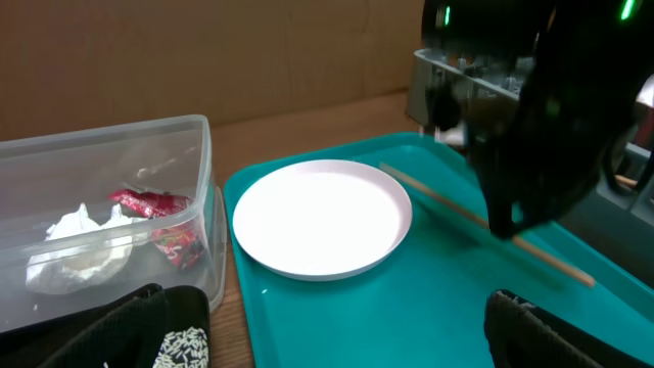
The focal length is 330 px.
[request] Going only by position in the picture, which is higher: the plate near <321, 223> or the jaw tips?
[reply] The plate near <321, 223>.
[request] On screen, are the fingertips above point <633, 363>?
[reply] Yes.
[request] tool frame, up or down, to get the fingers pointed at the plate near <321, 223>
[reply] Down.
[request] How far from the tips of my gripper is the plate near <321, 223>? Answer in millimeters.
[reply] 261 mm.
